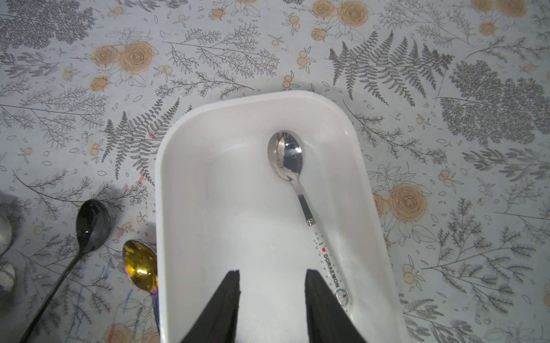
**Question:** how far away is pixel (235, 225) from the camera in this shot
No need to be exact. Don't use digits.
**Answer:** Eight inches.

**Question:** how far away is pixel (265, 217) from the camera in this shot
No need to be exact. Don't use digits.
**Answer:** Eight inches.

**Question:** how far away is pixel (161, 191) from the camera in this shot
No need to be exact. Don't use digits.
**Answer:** Six inches.

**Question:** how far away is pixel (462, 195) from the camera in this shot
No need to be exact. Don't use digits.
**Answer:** Eight inches.

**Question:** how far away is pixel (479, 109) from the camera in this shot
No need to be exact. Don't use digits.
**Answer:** Nine inches.

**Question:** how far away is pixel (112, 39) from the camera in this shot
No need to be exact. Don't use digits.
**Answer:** Ten inches.

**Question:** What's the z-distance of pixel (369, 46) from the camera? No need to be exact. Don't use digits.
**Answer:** Ten inches.

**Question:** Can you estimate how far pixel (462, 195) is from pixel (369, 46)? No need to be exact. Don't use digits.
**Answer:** Eight inches.

